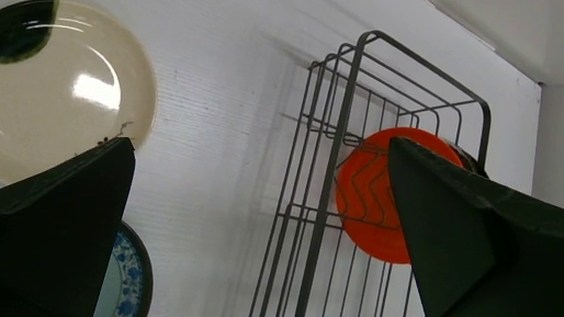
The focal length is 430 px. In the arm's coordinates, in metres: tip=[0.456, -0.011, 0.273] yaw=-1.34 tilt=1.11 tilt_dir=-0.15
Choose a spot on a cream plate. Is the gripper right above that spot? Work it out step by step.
Cream plate: pixel (46, 88)
Going straight down, the gripper lands at: (80, 142)
Offset right in the image: about -0.028 m
Offset up in the image: about 0.044 m
Image right, in the arm's axes = (cos(yaw), sin(yaw)) = (cos(-1.34), sin(-1.34)) = (0.229, -0.973)
Image up, in the arm's axes = (-sin(yaw), cos(yaw)) = (0.973, 0.229)
Move = offset right * image right + offset up * image up = -0.028 * (0.229, -0.973) + 0.044 * (0.973, 0.229) = (0.036, 0.037) m
Goal = tip + move = (0.456, -0.011) + (0.036, 0.037) = (0.492, 0.026) m
Length of the move = sqrt(0.036^2 + 0.037^2) = 0.052 m
Lined up (within 0.02 m)? 0.052 >= 0.02, so no
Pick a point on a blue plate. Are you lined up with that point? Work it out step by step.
Blue plate: pixel (123, 302)
Going straight down, the gripper lands at: (80, 142)
Offset right in the image: about 0.039 m
Offset up in the image: about -0.136 m
Image right, in the arm's axes = (cos(yaw), sin(yaw)) = (cos(-1.34), sin(-1.34)) = (0.229, -0.973)
Image up, in the arm's axes = (-sin(yaw), cos(yaw)) = (0.973, 0.229)
Move = offset right * image right + offset up * image up = 0.039 * (0.229, -0.973) + (-0.136) * (0.973, 0.229) = (-0.123, -0.069) m
Goal = tip + move = (0.456, -0.011) + (-0.123, -0.069) = (0.333, -0.080) m
Length of the move = sqrt((-0.123)^2 + (-0.069)^2) = 0.141 m
Lined up (within 0.02 m)? 0.141 >= 0.02, so no
